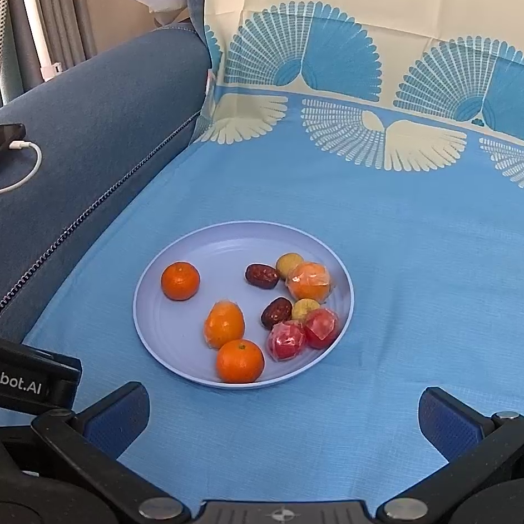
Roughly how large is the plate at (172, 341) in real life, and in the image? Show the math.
True size ≈ 19.9 cm
Edge pixels: (132, 304), (353, 304)
Size in pixels = 353 − 132 = 221 px
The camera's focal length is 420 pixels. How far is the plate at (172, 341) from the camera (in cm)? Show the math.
Distance = focal length × true size ÷ size in pixels = 420 × 19.9 ÷ 221 = 37.8 cm
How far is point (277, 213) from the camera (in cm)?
49.4
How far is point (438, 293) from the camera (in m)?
0.400
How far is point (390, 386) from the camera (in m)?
0.328
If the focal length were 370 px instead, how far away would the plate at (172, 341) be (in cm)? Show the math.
Distance = focal length × true size ÷ size in pixels = 370 × 19.9 ÷ 221 = 33.3 cm
